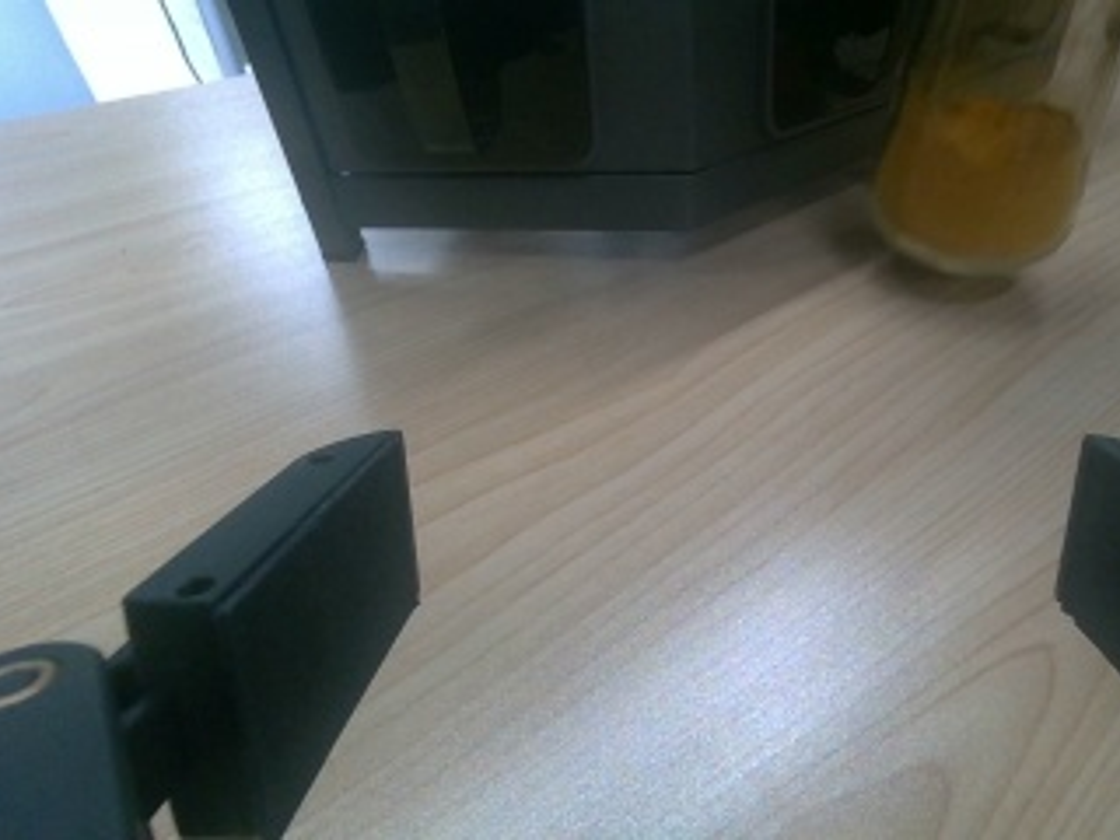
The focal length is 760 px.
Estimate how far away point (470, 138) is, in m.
0.210
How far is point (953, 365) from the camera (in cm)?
22.0
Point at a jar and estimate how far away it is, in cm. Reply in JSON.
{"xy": [1013, 61], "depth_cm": 19.5}
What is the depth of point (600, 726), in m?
0.138
